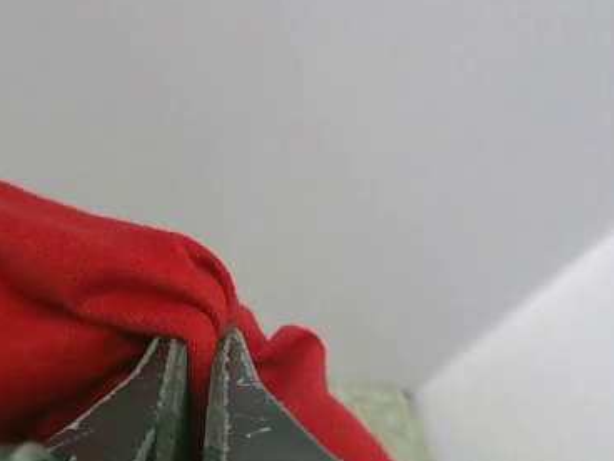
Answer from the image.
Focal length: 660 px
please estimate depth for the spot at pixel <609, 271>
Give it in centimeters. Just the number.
90.1
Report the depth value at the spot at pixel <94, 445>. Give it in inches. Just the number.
3.0
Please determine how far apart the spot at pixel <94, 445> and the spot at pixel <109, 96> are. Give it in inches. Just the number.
18.5
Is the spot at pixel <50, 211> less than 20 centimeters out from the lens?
Yes.
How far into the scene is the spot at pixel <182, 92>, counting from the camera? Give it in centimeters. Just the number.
53.1
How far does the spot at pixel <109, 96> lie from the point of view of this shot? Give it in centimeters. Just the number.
50.9
